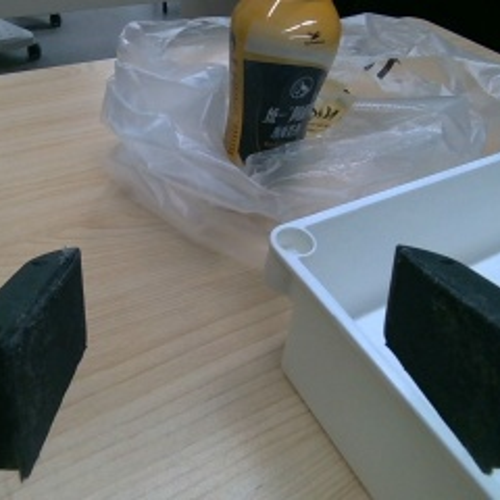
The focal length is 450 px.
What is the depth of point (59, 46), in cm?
188.6
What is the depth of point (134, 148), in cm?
24.2
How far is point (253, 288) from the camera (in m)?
0.269
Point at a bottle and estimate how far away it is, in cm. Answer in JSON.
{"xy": [282, 30], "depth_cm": 22.1}
